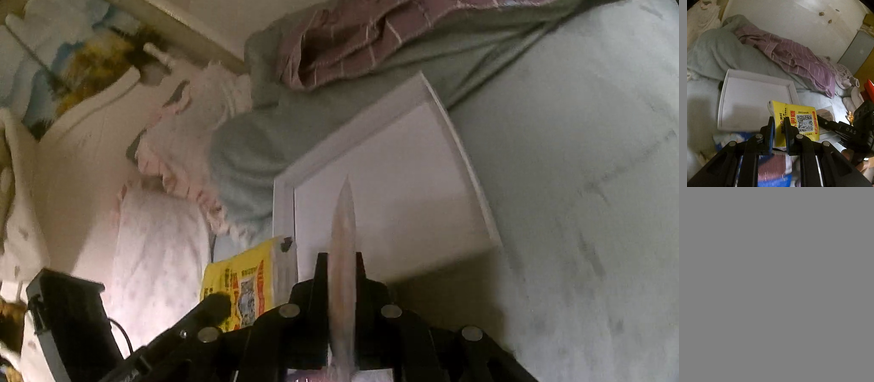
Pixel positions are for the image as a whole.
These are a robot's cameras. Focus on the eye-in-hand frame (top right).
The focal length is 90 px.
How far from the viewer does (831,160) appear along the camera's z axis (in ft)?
0.147

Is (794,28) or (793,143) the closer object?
(793,143)

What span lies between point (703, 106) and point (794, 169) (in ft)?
1.116

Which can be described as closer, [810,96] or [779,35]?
[810,96]

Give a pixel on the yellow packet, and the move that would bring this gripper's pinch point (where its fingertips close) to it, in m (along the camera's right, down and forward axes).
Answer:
(797, 120), offset (0.029, 0.004, 0.003)

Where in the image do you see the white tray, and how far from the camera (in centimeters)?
(754, 100), 28.7 centimeters

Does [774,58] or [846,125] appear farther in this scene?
[774,58]

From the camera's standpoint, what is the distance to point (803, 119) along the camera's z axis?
0.139 metres

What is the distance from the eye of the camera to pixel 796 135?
84 mm

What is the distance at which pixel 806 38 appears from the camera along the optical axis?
0.992 metres

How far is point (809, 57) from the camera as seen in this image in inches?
31.74

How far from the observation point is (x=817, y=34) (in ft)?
3.120

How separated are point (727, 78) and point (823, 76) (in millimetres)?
513

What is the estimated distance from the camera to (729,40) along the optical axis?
0.802 feet

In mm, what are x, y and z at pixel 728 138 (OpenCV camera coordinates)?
(-126, 108, 169)

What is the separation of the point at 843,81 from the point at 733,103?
1048 mm

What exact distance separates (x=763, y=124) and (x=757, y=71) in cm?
18.6

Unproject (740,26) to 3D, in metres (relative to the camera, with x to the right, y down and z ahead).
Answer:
(-0.288, -0.496, 0.461)

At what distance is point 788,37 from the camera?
0.956 m
